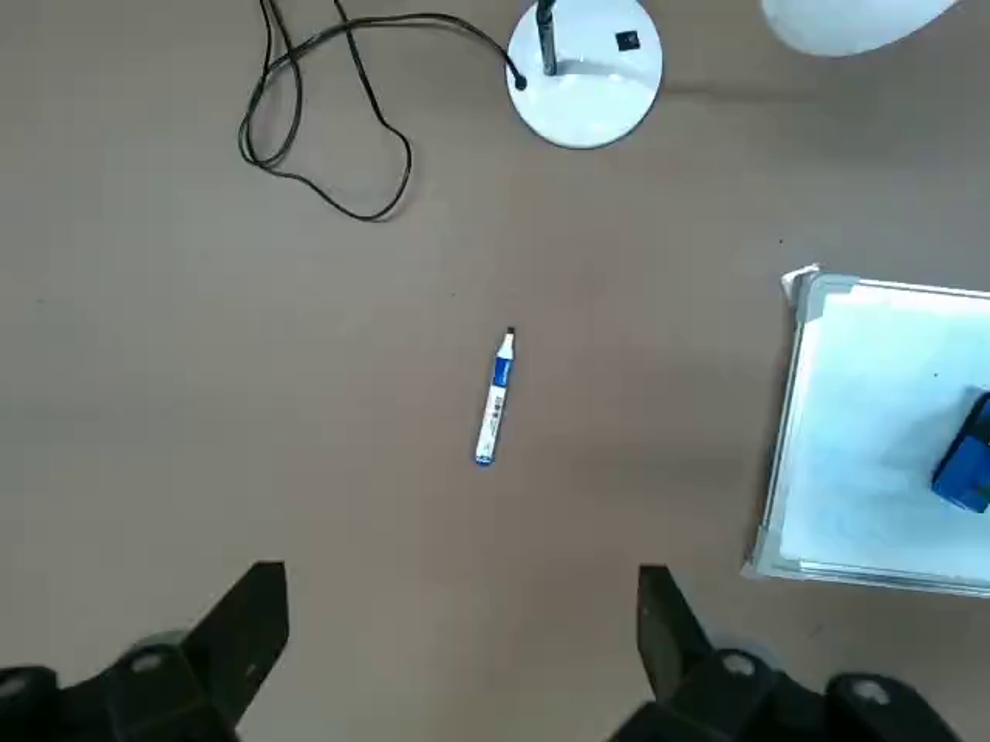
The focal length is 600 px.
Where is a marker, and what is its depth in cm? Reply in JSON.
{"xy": [503, 359], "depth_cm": 57.2}
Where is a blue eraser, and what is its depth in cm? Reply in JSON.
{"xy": [961, 479], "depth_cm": 54.7}
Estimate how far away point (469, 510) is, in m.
0.60
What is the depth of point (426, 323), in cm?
58.1
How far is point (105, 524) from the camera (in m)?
0.62
